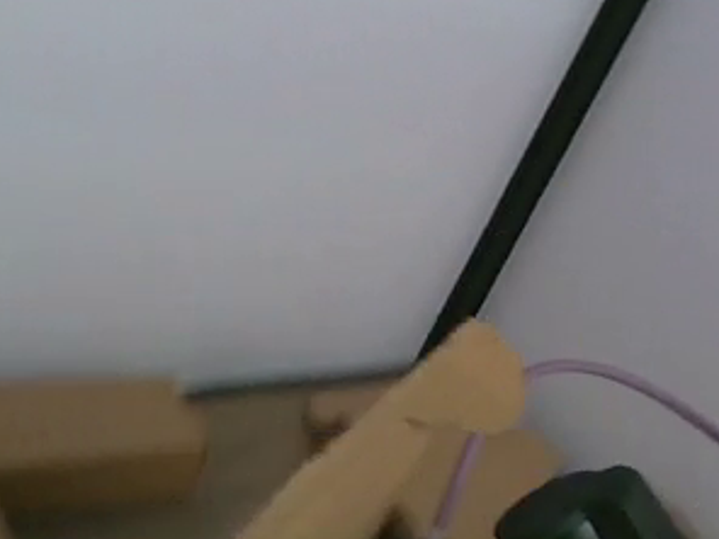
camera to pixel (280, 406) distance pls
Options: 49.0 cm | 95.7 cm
95.7 cm
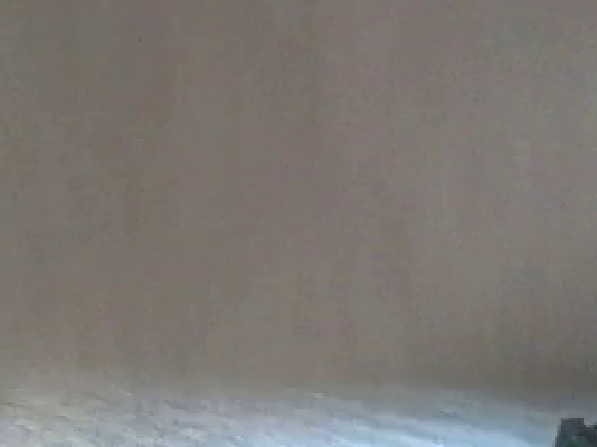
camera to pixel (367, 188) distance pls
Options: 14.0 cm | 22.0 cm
14.0 cm
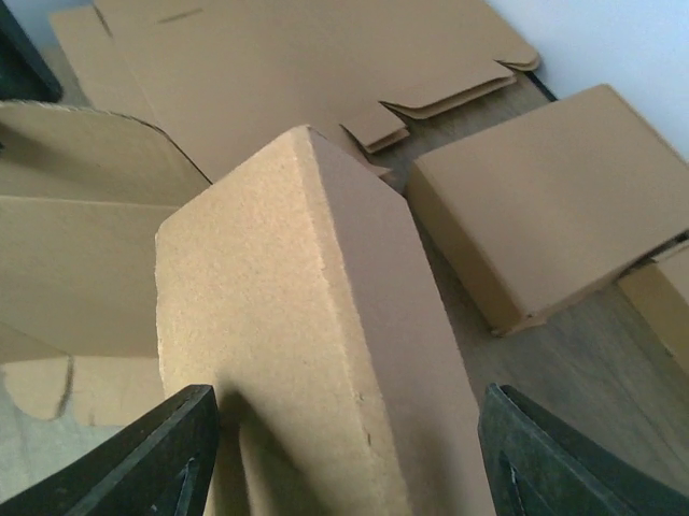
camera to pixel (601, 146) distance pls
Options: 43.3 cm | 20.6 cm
43.3 cm
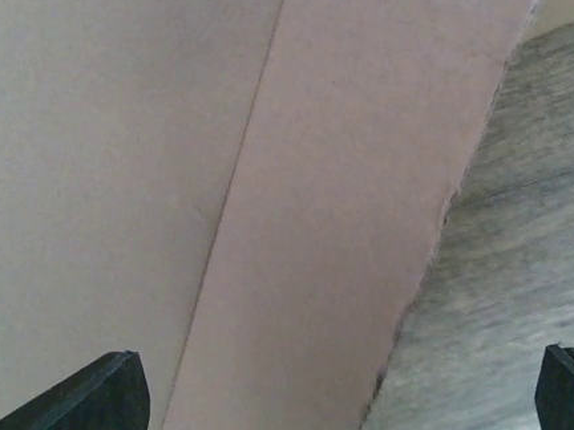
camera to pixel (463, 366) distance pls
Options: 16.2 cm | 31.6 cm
16.2 cm
